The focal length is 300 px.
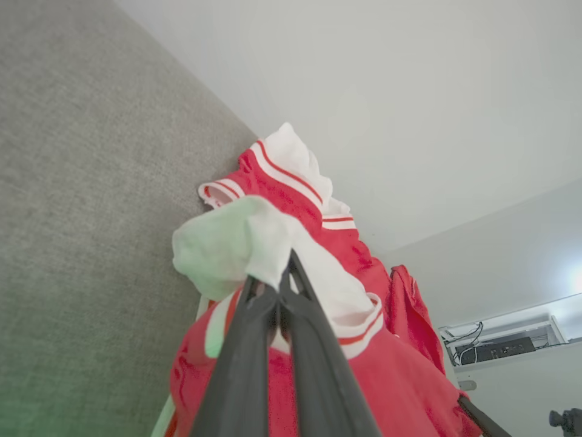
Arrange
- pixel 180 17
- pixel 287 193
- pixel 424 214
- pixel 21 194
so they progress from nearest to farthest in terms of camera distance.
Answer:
1. pixel 21 194
2. pixel 287 193
3. pixel 180 17
4. pixel 424 214

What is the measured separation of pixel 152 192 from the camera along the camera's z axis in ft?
0.568

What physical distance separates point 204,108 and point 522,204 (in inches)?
29.30

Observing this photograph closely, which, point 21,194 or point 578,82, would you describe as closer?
point 21,194

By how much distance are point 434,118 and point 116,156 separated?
19.31 inches

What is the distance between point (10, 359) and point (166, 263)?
0.074 metres

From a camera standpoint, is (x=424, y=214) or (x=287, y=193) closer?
(x=287, y=193)

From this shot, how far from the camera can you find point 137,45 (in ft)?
0.762

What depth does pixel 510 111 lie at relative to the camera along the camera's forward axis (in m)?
0.492

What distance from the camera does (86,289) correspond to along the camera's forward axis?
0.406 feet

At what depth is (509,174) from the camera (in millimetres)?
615

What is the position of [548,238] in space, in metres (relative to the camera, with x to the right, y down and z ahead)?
(0.683, 0.052, 0.802)

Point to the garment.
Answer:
[406, 388]

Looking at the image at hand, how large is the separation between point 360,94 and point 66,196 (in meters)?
0.424

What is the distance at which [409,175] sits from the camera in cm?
60.6

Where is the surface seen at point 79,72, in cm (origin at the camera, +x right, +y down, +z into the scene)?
(-13.1, -9.1, 17.3)

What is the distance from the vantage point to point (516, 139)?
1.783 ft

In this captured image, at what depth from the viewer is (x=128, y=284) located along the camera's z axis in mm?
138

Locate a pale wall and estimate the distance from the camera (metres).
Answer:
[436, 91], 0.454 metres
